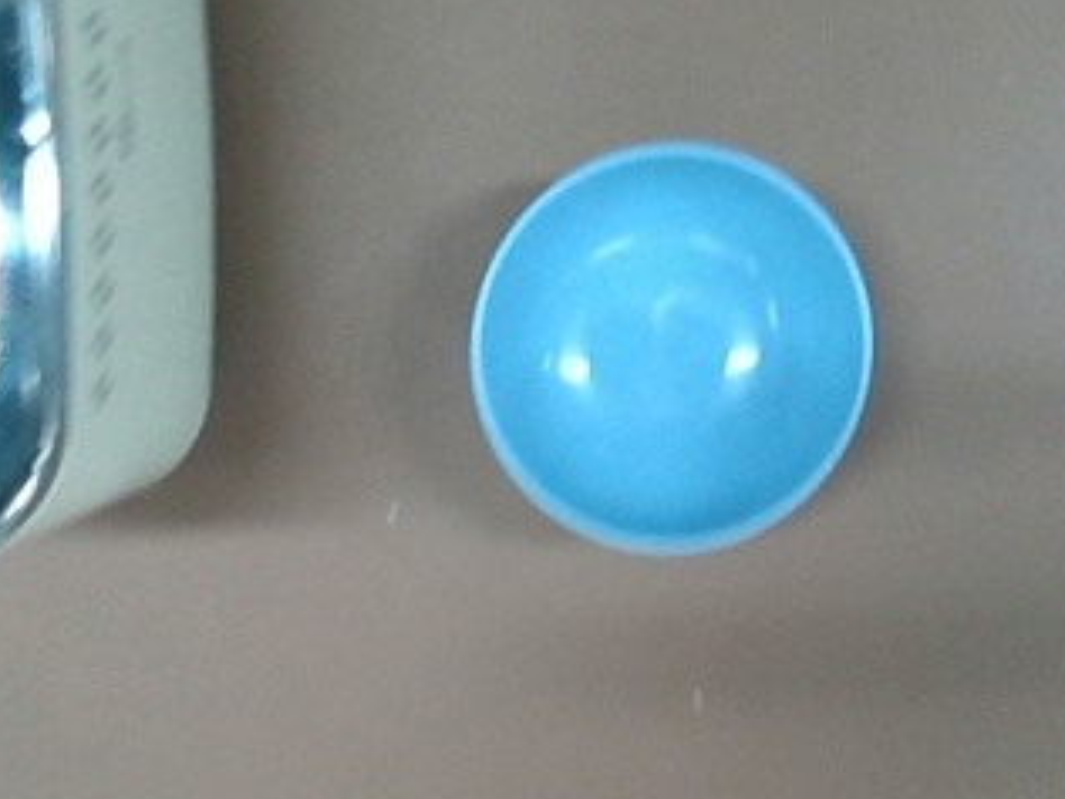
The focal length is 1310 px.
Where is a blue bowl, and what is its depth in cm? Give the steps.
Location: (675, 321)
Endpoints: (527, 493), (818, 203)
Span in pixels = sqrt((818 - 527)^2 + (493 - 203)^2) = 411 px
Physical span: about 13.9 cm
Distance = focal length * physical span / span in pixels = 1310 * 13.9 / 411 = 44.3 cm
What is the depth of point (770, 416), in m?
0.469
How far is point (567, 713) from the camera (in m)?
0.516
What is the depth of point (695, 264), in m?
0.464
